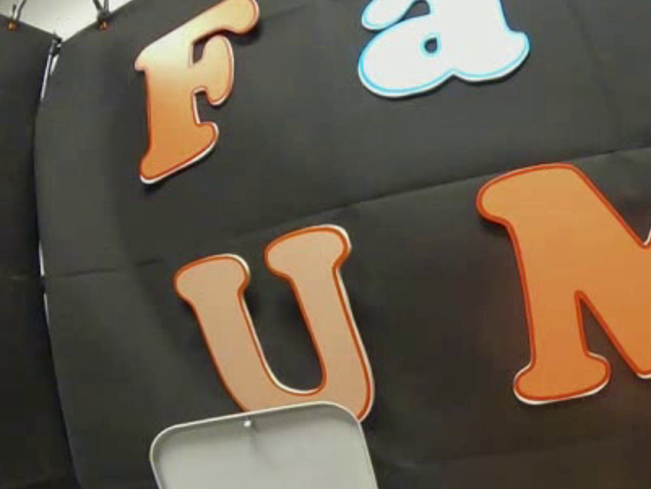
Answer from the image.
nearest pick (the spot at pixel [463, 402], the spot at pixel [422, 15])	spot at pixel [463, 402]
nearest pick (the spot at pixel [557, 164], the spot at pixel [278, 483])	spot at pixel [278, 483]
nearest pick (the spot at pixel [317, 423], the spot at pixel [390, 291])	spot at pixel [317, 423]
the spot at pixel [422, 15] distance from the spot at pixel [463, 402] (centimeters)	67
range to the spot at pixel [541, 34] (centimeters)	66
